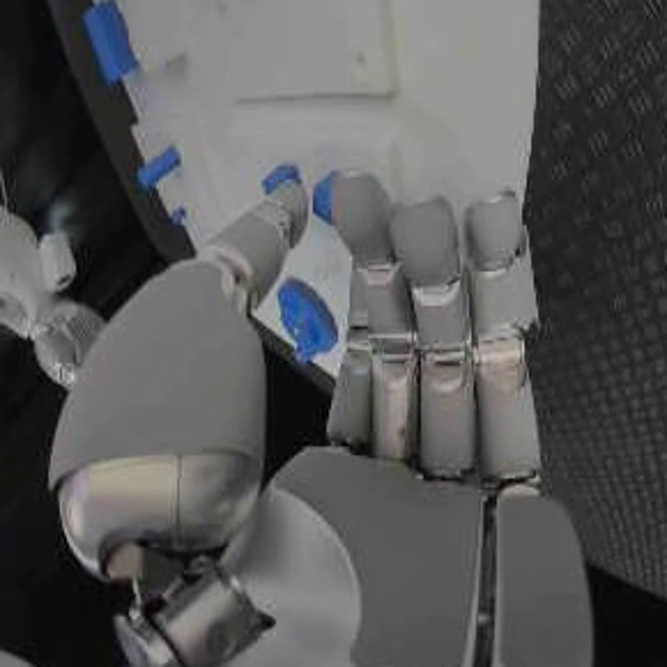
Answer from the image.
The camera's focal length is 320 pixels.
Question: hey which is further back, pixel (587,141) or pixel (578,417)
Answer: pixel (578,417)

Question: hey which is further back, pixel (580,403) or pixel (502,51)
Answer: pixel (580,403)

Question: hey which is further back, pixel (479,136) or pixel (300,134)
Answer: pixel (300,134)

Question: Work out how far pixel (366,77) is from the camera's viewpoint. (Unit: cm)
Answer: 10.0 cm

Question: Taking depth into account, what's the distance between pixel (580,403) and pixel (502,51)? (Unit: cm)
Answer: 14.5 cm

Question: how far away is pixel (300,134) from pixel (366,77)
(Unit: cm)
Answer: 5.5 cm

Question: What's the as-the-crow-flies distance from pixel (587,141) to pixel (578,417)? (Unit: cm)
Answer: 12.5 cm

